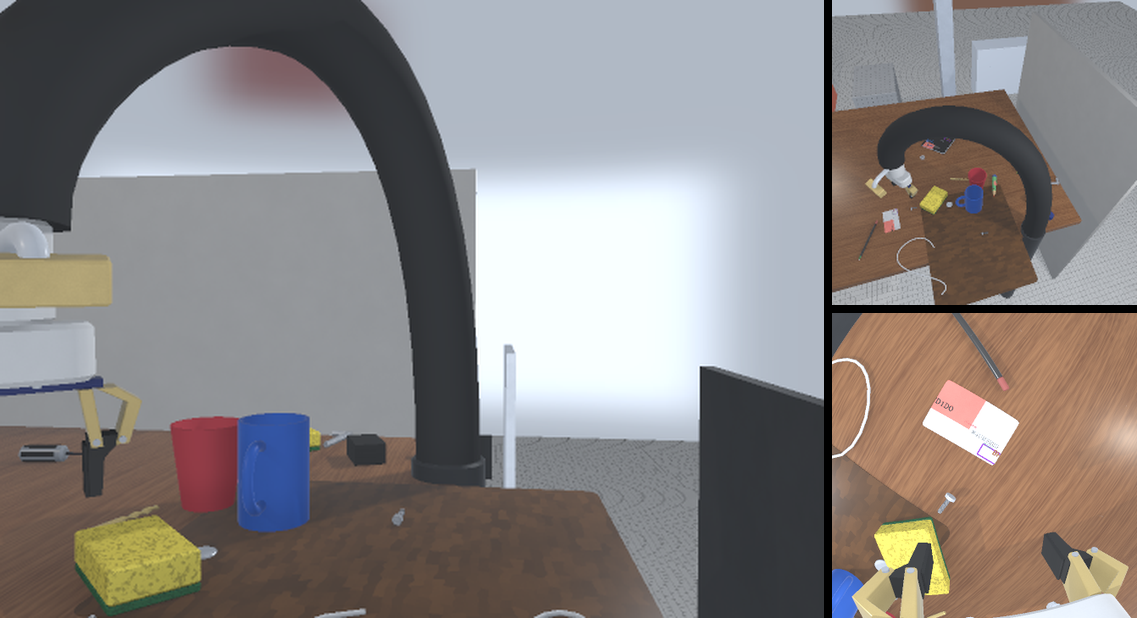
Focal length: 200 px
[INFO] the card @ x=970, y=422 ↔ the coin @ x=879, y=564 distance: 21.8 cm
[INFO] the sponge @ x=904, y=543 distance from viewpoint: 18.9 cm
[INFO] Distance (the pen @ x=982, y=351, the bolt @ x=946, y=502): 16.1 cm
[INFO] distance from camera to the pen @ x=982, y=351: 18.2 cm
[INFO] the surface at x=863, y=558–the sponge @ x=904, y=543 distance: 9.9 cm
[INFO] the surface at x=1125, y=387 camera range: 21.1 cm
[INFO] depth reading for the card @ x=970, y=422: 20.2 cm
